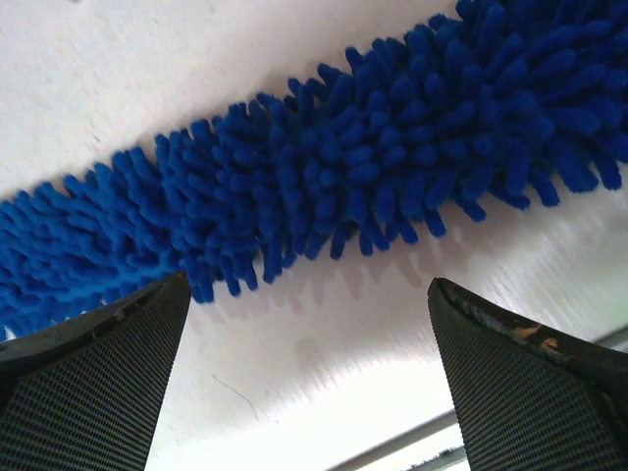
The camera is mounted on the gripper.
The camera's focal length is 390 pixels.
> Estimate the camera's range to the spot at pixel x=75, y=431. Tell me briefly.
Somewhere near 7.9 cm.
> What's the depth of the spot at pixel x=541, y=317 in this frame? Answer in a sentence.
It's about 17.9 cm away.
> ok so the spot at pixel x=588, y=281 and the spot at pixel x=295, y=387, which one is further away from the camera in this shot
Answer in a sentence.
That would be the spot at pixel x=295, y=387.
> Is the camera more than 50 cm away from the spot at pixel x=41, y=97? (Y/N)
N.
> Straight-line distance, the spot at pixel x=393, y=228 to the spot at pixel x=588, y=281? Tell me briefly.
roughly 9.2 cm
